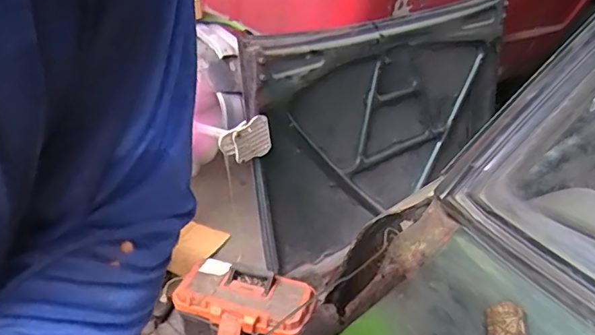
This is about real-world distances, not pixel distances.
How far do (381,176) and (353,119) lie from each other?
252 millimetres

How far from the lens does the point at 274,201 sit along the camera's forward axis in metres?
1.617

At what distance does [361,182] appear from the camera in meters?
1.748

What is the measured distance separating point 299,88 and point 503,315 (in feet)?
4.021

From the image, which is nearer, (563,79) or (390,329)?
(390,329)

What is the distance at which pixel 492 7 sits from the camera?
1787mm

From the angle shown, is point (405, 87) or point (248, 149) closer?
point (248, 149)

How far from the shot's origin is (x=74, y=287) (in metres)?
0.317

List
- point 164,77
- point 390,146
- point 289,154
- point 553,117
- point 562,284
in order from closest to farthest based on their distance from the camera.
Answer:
point 164,77, point 562,284, point 553,117, point 289,154, point 390,146

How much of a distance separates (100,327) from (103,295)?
0.019m

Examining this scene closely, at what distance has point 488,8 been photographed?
178.1 cm

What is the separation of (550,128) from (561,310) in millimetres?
173

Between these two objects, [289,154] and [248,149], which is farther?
[289,154]

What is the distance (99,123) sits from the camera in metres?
0.291

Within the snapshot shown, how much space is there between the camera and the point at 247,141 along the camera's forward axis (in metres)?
1.398

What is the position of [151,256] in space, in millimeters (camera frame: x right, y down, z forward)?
(-94, 58, 343)

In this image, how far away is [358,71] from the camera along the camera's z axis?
5.301ft

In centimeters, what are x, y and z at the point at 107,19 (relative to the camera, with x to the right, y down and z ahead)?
(-9.0, -7.0, 25.5)

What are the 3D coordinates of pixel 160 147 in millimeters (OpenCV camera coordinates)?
(-84, -12, 324)

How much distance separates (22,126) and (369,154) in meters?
1.545

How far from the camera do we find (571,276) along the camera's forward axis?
0.343 m

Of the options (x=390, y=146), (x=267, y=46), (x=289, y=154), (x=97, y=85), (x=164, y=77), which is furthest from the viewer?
(x=390, y=146)

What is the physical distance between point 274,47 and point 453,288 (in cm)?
104.5
